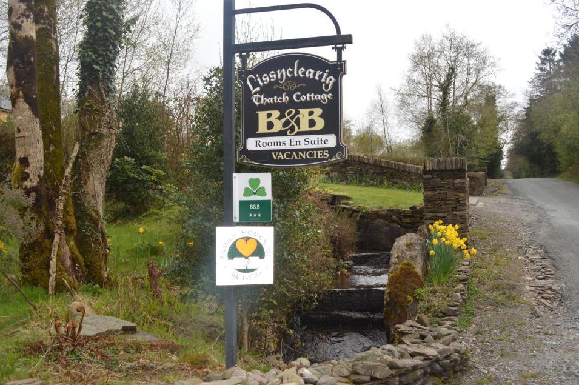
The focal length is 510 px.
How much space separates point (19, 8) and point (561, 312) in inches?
341

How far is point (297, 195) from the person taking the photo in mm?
6531

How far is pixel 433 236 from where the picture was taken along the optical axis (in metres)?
8.93

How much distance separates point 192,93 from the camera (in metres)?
16.2

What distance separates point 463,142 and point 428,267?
77.6 ft

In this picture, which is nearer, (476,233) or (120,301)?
(120,301)

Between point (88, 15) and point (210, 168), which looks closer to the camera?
point (210, 168)

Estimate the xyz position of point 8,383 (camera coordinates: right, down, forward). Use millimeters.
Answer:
(-1988, 1350, 3623)

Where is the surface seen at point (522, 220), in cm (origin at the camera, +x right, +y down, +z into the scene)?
(681, 83, 1475)

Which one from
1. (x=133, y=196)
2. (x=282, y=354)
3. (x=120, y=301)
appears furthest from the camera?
(x=133, y=196)

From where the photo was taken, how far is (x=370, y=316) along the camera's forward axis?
9573 mm

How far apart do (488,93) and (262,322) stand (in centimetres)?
3100

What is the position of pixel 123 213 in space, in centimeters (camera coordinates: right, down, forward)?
(-454, 58, 1395)

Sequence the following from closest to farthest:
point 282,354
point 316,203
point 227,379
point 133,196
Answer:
point 227,379 → point 282,354 → point 316,203 → point 133,196

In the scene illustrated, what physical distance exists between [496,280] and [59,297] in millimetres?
6669

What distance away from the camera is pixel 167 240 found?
10.7 metres

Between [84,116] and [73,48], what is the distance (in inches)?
547

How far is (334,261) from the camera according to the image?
38.8 ft

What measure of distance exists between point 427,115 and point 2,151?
23.5 metres

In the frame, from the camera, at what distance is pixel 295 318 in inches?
342

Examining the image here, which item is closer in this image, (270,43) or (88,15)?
(270,43)

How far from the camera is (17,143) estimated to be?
6.84 meters

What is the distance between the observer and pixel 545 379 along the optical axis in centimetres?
529
